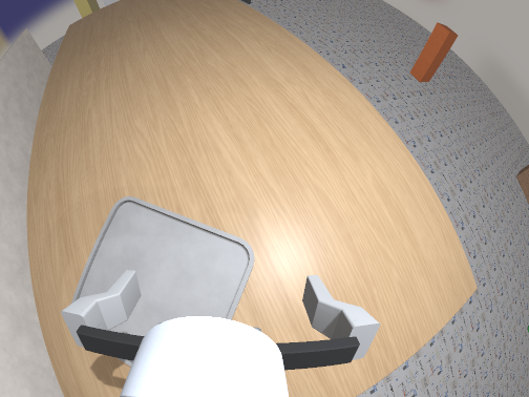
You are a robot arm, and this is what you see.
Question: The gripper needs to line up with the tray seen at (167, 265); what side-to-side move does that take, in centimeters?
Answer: I'd say 9.3 cm to the left.

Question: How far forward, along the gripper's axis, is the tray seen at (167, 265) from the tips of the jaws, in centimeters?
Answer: 17.4 cm ahead.

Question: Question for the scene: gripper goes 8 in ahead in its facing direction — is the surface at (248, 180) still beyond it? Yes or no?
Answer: Yes

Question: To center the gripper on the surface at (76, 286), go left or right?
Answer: Left!

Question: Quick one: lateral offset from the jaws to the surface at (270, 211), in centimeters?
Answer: Probably 5.8 cm to the right.

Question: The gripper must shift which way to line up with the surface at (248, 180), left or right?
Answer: Going by the photo, right.

